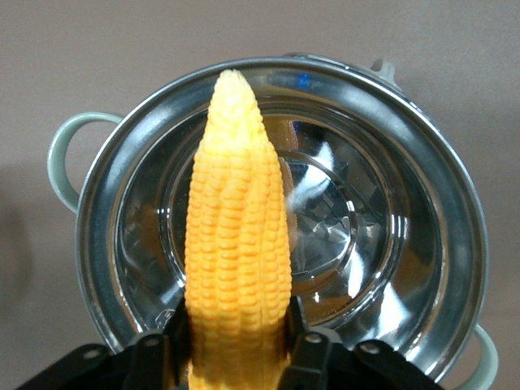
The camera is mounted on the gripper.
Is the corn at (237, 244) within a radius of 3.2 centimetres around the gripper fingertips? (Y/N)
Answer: N
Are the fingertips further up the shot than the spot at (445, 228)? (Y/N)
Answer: N
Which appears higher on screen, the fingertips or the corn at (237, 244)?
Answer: the corn at (237, 244)
